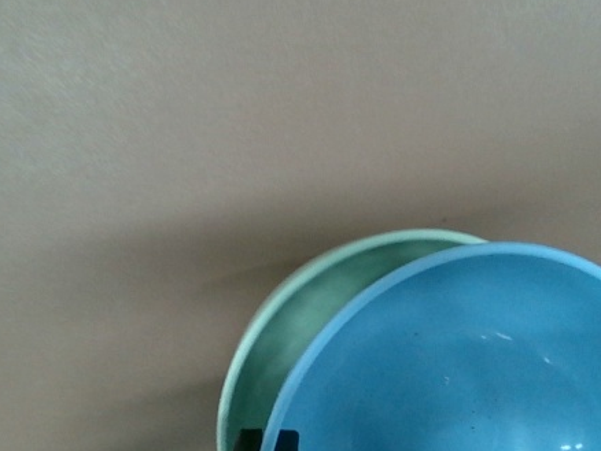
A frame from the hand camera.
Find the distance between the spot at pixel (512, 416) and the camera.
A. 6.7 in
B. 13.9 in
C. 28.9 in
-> A.
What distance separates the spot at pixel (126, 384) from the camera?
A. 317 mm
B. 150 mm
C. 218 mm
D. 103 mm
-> C.
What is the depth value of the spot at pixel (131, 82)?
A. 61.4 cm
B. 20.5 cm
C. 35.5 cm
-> B.
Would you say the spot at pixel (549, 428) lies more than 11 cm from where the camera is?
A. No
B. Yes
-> B.
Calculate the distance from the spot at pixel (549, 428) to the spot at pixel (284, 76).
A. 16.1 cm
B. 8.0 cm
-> A.
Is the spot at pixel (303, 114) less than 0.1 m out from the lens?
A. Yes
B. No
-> B.
